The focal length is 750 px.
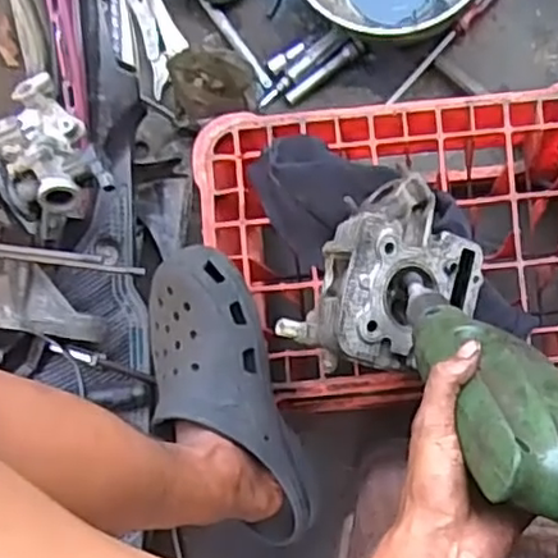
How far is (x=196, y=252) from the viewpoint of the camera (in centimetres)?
68.2

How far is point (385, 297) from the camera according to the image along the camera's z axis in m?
0.593

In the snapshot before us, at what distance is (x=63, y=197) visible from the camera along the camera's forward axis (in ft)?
2.518

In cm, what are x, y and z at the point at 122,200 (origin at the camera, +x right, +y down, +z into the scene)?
(-16.8, -8.2, 92.0)

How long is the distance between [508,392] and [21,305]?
56.3cm

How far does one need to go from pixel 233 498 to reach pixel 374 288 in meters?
0.206

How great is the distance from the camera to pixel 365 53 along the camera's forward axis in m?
1.026

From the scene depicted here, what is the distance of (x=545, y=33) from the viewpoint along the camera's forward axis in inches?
39.12

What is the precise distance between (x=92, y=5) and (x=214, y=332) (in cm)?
39.9

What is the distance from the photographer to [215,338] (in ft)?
2.180

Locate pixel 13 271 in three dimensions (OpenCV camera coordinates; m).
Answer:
(-0.253, 0.000, 0.814)

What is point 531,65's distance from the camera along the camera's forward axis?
0.986m

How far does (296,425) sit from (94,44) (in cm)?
46.2

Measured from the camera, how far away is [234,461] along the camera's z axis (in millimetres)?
632

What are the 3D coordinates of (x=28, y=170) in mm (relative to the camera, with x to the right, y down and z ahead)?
(-215, -90, 749)

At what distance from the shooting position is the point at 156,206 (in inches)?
38.88
